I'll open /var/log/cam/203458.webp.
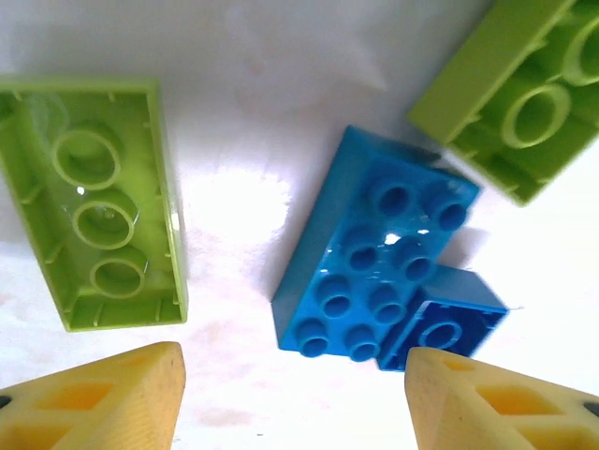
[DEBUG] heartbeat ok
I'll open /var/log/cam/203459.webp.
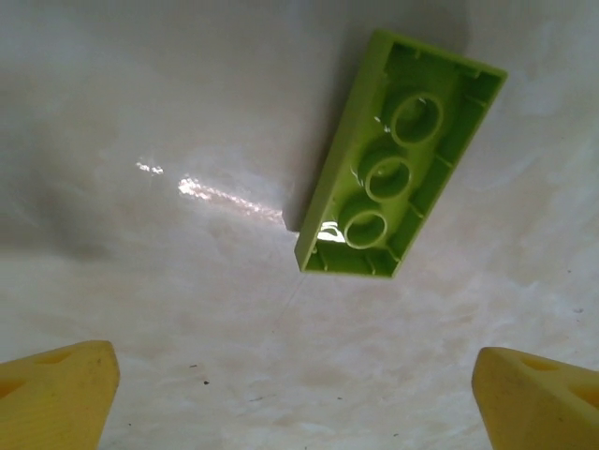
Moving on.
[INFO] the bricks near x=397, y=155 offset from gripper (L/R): 0.025 meters to the right
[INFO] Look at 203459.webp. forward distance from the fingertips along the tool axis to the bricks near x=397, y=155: 0.022 meters
